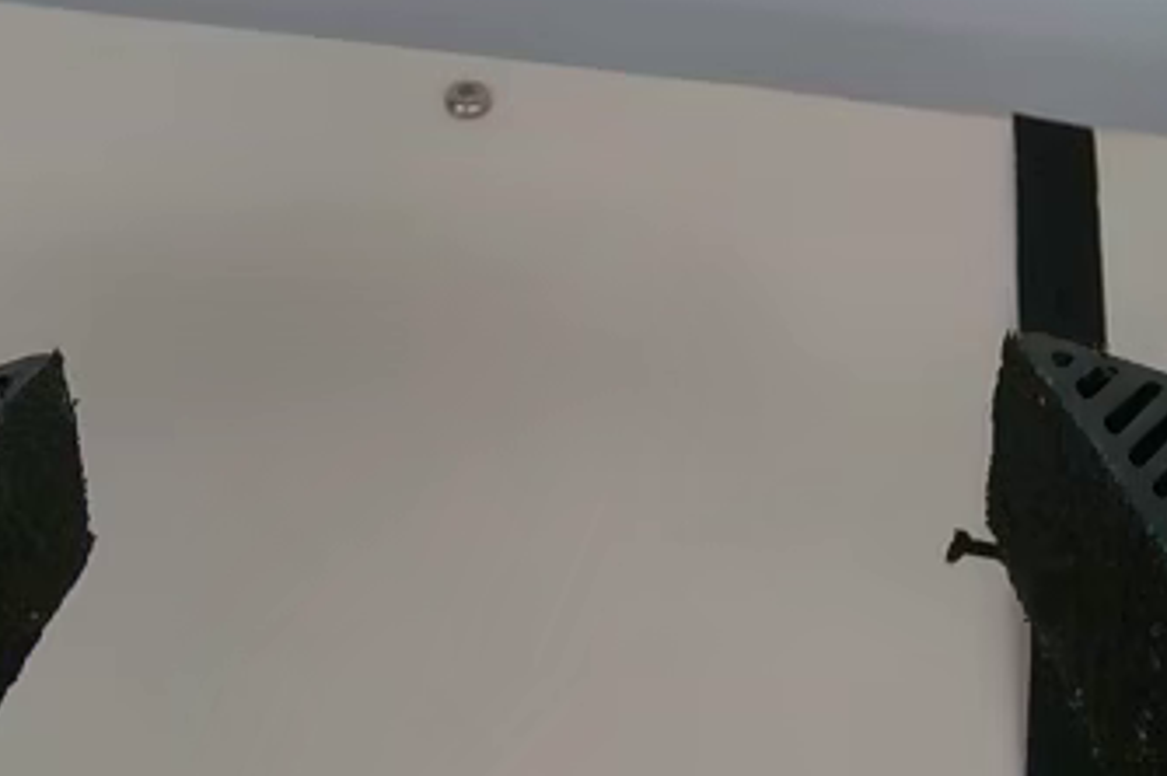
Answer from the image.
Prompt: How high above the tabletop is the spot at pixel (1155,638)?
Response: 234 mm

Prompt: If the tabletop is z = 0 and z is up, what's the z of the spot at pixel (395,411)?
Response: 0 mm

